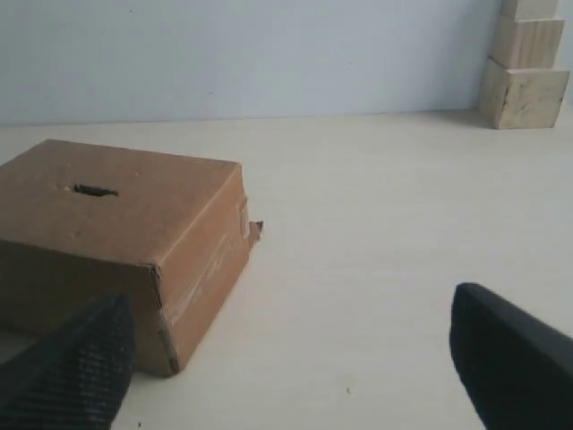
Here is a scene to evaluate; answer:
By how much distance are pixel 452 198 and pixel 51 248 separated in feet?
1.29

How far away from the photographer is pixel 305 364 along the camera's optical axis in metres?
0.32

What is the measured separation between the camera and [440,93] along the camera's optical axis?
2.204 feet

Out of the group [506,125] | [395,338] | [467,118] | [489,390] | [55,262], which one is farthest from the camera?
[467,118]

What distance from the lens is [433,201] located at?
483 millimetres

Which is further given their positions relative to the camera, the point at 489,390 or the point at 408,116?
the point at 408,116

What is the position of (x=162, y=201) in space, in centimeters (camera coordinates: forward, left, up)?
(30.9, 8.6, -0.2)

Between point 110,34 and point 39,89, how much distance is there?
0.15 m

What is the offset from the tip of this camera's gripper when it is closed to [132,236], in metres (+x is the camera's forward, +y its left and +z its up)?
(0.156, 0.097, 0.009)

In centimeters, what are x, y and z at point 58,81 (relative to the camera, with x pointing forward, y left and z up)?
(67.9, 34.5, 17.8)

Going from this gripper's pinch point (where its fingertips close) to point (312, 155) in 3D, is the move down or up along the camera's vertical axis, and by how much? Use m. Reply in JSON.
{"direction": "up", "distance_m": 0.090}

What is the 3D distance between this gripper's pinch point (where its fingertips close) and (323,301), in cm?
25.3

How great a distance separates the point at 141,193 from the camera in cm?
31.9

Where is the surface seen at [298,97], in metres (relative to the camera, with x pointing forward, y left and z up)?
(0.681, -0.021, 0.155)

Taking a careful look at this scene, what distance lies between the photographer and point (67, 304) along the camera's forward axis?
29.6cm

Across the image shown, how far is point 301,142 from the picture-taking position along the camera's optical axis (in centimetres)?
61.8

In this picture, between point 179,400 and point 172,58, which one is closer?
point 179,400

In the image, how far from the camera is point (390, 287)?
37.7 cm

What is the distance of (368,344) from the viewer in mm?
329

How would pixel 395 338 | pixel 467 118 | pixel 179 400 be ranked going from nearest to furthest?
pixel 179 400 < pixel 395 338 < pixel 467 118

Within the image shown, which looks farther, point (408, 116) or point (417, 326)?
point (408, 116)

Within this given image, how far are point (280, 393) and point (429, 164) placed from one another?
14.07 inches

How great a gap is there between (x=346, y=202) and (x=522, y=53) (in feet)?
1.04

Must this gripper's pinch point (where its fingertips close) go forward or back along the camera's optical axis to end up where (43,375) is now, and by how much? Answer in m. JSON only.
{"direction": "back", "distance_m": 0.040}

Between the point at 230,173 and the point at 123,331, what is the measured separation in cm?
23.3

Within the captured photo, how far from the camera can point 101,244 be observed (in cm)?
27.1

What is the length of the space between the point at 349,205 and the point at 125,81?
0.41 metres
